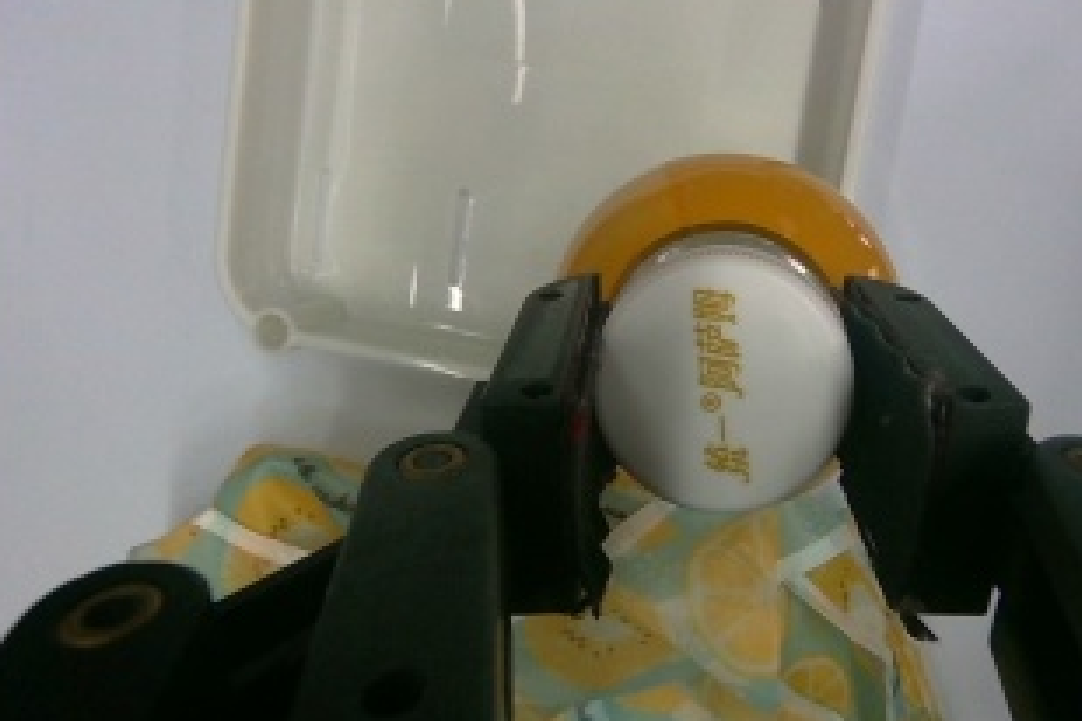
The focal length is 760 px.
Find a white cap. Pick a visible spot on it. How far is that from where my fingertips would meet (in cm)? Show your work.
Where the fingertips would meet: at (716, 366), depth ≈ 11.4 cm
White cap: at (726, 358), depth ≈ 9.1 cm
Ahead = object depth - fingertip depth = 9.1 - 11.4 = -2.3 cm
Right of the fingertips ≈ -0.1 cm
Down from the fingertips ≈ -0.2 cm
Total distance = sqrt(ahead^2 + right^2 + down^2) = sqrt((-2.3)^2 + (-0.1)^2 + (-0.2)^2) = 2.3 cm
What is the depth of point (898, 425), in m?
0.083
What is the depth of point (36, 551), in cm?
32.1
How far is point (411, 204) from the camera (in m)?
0.282
